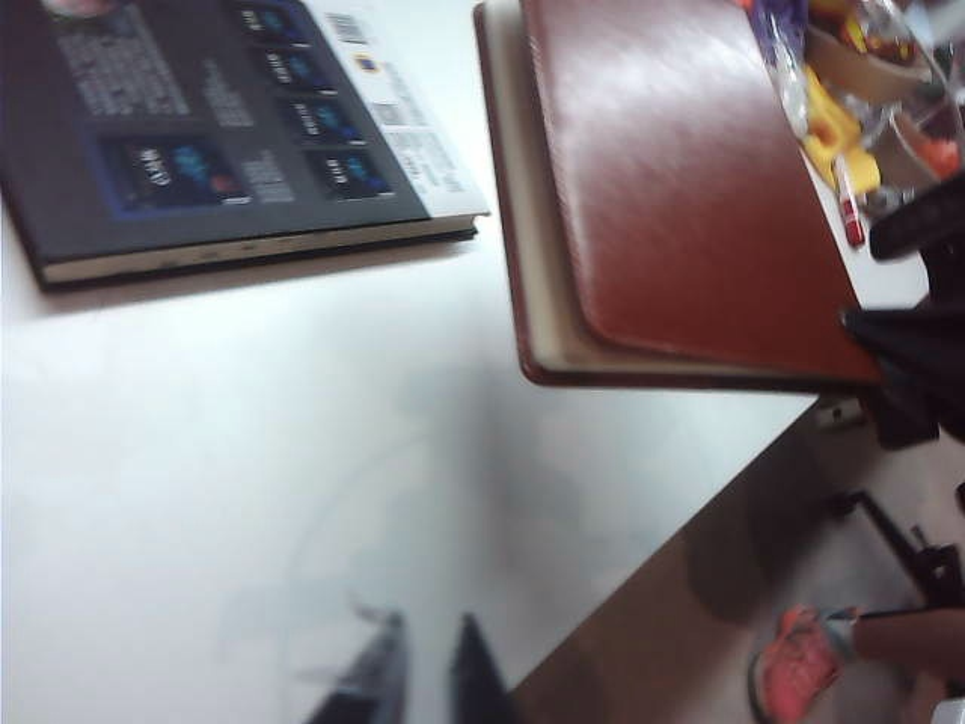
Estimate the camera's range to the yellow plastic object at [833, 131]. 809 mm
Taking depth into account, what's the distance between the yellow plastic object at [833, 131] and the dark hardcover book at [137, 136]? 767 mm
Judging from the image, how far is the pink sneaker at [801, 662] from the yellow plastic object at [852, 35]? 1119 mm
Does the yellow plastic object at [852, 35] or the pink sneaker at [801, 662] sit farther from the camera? The pink sneaker
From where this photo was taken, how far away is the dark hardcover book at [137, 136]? 313 mm
